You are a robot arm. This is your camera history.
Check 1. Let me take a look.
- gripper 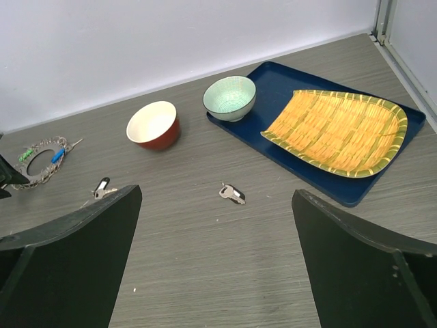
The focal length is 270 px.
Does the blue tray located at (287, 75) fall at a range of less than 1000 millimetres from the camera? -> yep
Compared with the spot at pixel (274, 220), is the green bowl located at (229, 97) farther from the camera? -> yep
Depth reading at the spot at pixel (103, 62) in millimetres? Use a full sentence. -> In camera coordinates, the spot at pixel (103, 62) has a depth of 694 millimetres.
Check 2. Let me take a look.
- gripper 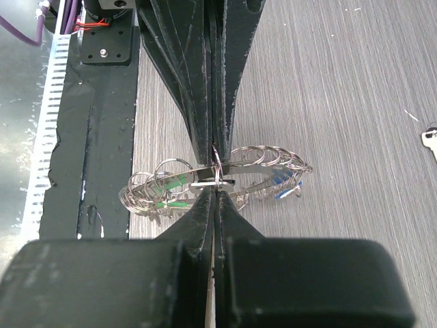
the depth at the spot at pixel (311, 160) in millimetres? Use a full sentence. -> From where the picture was taken, the spot at pixel (311, 160) is about 337 millimetres away.
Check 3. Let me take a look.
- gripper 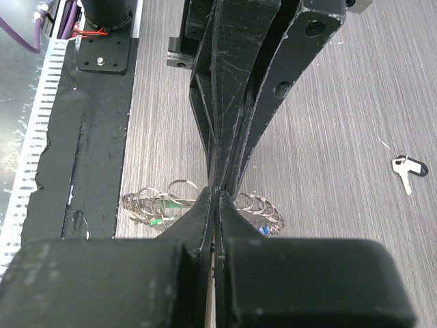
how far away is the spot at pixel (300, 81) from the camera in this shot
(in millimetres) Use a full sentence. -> The distance from the camera to the spot at pixel (300, 81) comes out to 413 millimetres.
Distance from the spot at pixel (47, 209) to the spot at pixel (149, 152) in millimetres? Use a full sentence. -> The direct distance between the spot at pixel (149, 152) and the spot at pixel (47, 209) works out to 137 millimetres.
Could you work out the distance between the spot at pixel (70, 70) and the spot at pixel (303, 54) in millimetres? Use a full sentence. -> The 3D distance between the spot at pixel (70, 70) and the spot at pixel (303, 54) comes to 372 millimetres.
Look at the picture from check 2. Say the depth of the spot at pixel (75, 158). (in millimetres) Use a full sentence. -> The spot at pixel (75, 158) appears at a camera distance of 336 millimetres.
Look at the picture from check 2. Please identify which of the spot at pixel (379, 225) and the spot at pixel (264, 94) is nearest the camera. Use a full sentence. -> Looking at the spot at pixel (379, 225) and the spot at pixel (264, 94), the camera sits closer to the spot at pixel (379, 225).
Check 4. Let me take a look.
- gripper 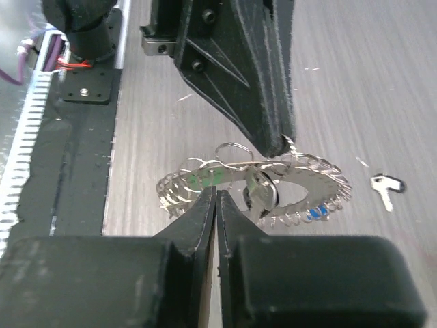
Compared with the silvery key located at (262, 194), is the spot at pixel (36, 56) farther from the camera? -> yep
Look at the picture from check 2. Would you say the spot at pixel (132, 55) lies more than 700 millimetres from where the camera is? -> nope
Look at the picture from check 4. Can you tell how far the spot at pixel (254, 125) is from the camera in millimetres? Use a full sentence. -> The spot at pixel (254, 125) lies at roughly 143 millimetres from the camera.
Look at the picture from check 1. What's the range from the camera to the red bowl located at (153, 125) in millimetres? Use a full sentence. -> The depth of the red bowl located at (153, 125) is 590 millimetres.
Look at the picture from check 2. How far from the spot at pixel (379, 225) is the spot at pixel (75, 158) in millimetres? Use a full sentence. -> Measured in 3D, the distance from the spot at pixel (75, 158) to the spot at pixel (379, 225) is 380 millimetres.
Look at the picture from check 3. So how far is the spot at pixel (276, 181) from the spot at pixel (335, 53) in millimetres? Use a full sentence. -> The Euclidean distance from the spot at pixel (276, 181) to the spot at pixel (335, 53) measures 249 millimetres.
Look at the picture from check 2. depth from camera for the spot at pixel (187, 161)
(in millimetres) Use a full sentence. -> The depth of the spot at pixel (187, 161) is 336 millimetres.
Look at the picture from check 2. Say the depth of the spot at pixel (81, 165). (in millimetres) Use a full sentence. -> The depth of the spot at pixel (81, 165) is 333 millimetres.
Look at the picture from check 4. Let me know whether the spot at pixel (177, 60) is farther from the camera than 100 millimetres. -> yep
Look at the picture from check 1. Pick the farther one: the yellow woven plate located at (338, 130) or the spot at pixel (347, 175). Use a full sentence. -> Seen from the camera, of the yellow woven plate located at (338, 130) and the spot at pixel (347, 175) the further one is the yellow woven plate located at (338, 130).
